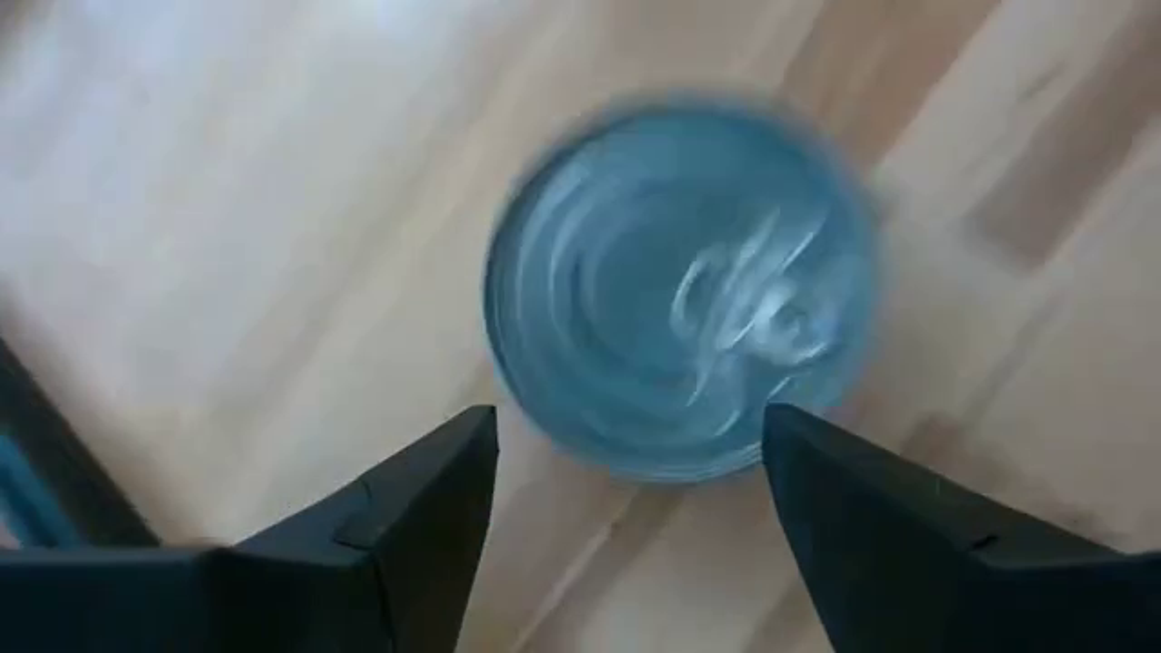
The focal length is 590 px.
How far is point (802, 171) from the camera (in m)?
0.127
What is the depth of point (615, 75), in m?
0.179
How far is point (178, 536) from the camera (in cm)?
20.3
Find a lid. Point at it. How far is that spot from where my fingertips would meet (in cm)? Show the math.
Where the fingertips would meet: pixel (638, 435), depth ≈ 11.0 cm
Lid: pixel (681, 292), depth ≈ 13.2 cm
Ahead = object depth - fingertip depth = 13.2 - 11.0 = 2.2 cm
Right of the fingertips ≈ 1.2 cm
Down from the fingertips ≈ -2.8 cm
Total distance = sqrt(ahead^2 + right^2 + down^2) = sqrt(2.2^2 + 1.2^2 + (-2.8)^2) = 3.8 cm
